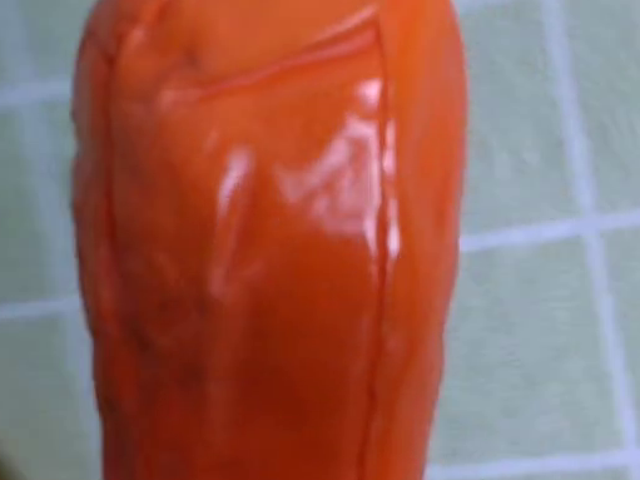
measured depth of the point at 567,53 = 0.19m
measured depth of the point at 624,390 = 0.19m
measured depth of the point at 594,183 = 0.19m
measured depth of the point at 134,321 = 0.08m
